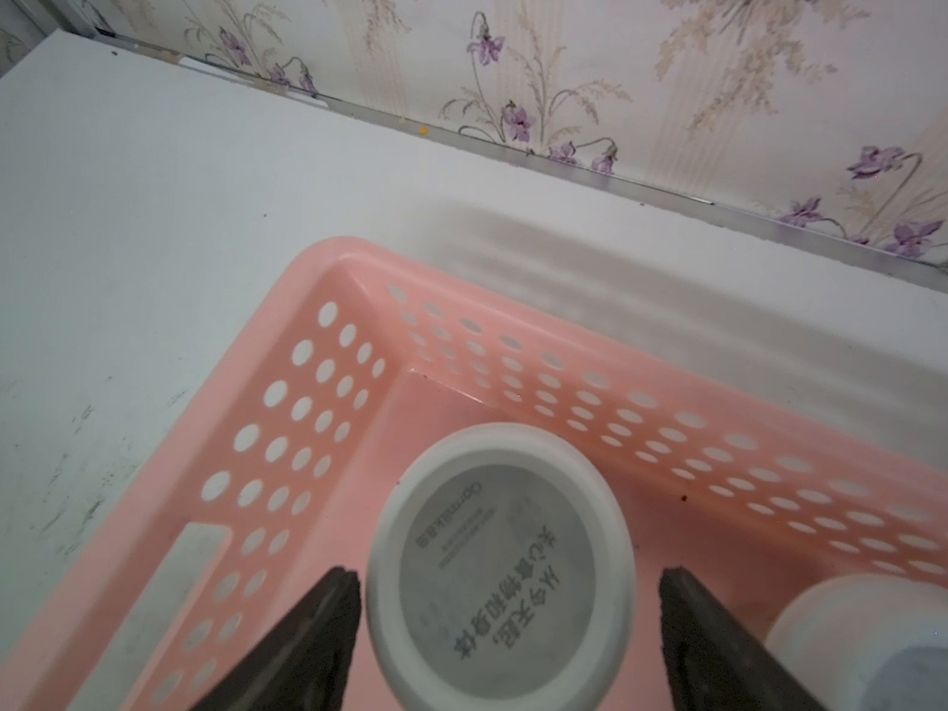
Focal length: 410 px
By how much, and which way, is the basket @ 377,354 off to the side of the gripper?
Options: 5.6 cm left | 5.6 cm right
5.6 cm left
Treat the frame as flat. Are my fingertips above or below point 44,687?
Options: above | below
above
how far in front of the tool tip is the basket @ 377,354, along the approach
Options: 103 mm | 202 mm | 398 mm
103 mm
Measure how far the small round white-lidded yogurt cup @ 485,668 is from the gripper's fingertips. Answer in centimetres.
1.7 cm
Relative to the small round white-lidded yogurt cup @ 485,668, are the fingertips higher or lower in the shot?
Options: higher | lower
higher
